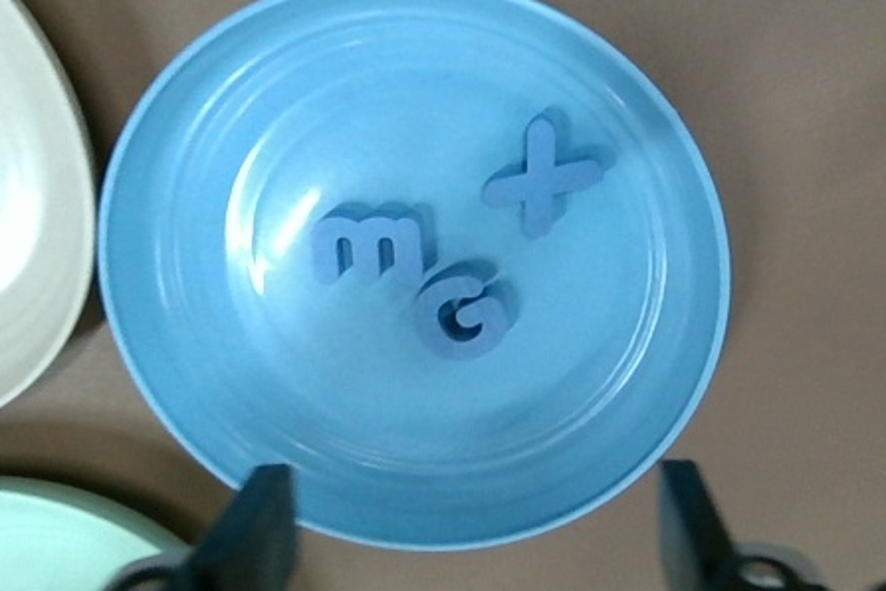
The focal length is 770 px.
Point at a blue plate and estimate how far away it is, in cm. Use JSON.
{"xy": [191, 383], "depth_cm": 26.0}
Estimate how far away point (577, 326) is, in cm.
26.7
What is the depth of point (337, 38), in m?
0.23
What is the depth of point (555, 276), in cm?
26.1
